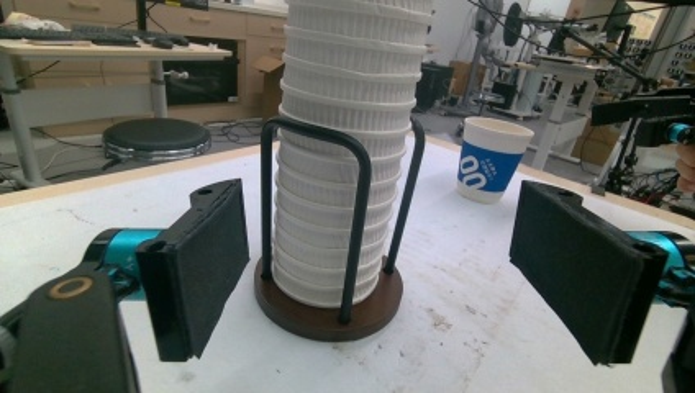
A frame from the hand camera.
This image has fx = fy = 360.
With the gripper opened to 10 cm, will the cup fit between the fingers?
yep
